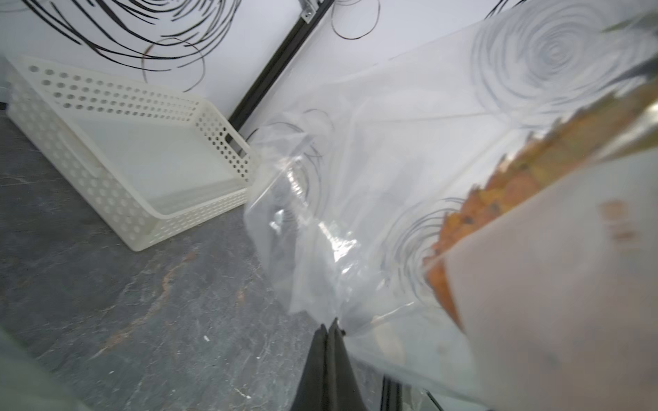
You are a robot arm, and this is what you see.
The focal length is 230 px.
The white perforated plastic basket at <102, 190> is at a depth of 28.2 centimeters.
In the real scene, the point at <208, 38> and the white perforated plastic basket at <102, 190> are separated by 34.9 centimeters, point to point.
From the viewpoint of this photo, the point at <214, 91> is 57.2 centimeters away.
The point at <208, 38> is farther from the camera than the point at <68, 20> by 15.1 centimeters.
Seen from the camera, the point at <354, 388> lies at a depth of 6.3 centimeters.
Measured from the camera, the point at <151, 111> is 46.7 centimeters away.
